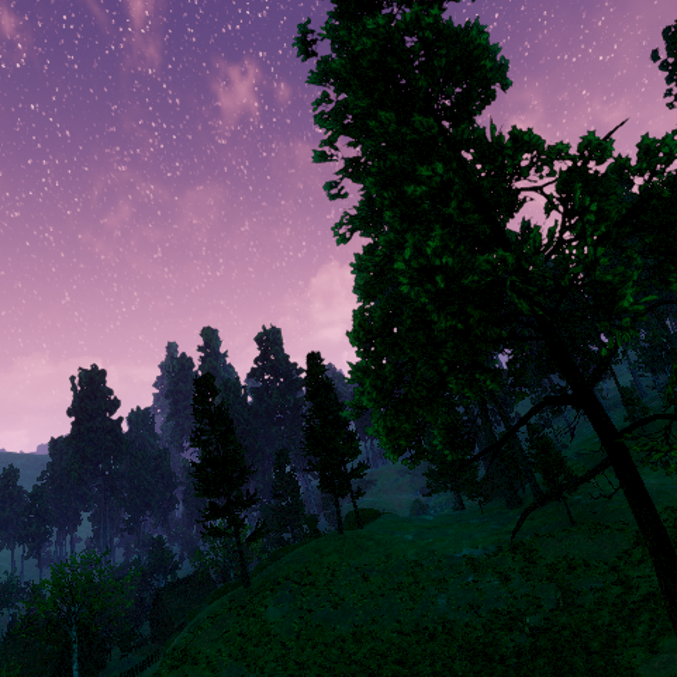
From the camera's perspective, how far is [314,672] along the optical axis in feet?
91.5

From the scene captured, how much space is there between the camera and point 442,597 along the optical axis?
3003 centimetres

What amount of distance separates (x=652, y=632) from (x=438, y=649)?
11.3 meters

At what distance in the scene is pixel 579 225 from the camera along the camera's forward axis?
19.7 feet

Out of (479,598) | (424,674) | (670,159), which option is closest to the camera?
(670,159)

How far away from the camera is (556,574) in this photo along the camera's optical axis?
28132mm

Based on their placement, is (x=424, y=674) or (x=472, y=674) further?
(x=424, y=674)

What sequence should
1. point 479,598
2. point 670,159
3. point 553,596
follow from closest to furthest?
1. point 670,159
2. point 553,596
3. point 479,598

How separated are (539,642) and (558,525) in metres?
12.9

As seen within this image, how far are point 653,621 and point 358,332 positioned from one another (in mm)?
21424

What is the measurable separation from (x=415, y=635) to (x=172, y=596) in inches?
2312

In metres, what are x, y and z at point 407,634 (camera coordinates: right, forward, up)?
(4.18, 28.18, -17.40)

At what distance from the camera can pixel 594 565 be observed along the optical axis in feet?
90.3

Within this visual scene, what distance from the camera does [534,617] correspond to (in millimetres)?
25264

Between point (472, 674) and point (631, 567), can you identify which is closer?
point (472, 674)

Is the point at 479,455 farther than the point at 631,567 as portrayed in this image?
No

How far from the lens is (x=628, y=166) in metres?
6.72

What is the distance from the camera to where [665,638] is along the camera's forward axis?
1822 cm

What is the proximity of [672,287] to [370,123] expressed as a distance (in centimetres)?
620

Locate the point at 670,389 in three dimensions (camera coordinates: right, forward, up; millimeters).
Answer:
(5600, 7492, -820)

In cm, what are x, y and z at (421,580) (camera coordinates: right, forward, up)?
(582, 3239, -1652)

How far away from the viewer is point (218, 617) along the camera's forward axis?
108 feet

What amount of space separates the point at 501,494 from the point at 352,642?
4860cm
